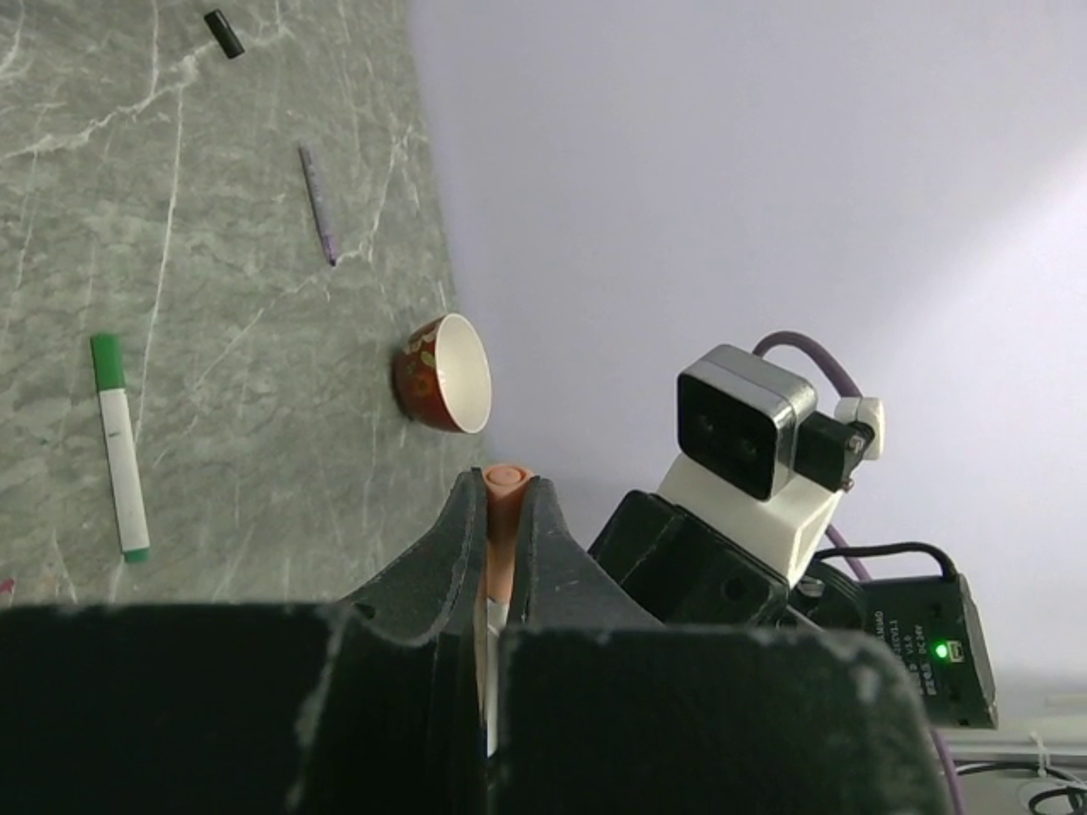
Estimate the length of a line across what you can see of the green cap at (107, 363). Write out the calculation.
Actual size: about 3.1 cm
Edge pixels: (103, 333), (111, 390)
Size in pixels = sqrt((111 - 103)^2 + (390 - 333)^2) = 58 px
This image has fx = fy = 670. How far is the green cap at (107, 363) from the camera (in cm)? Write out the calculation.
Distance = focal length * actual size / size in pixels = 670 * 3.1 / 58 = 35.8 cm
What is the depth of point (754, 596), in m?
0.196
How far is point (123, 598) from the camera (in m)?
0.346
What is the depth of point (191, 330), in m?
0.416
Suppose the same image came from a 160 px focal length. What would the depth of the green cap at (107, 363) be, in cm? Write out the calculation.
Distance = focal length * actual size / size in pixels = 160 * 3.1 / 58 = 8.6 cm
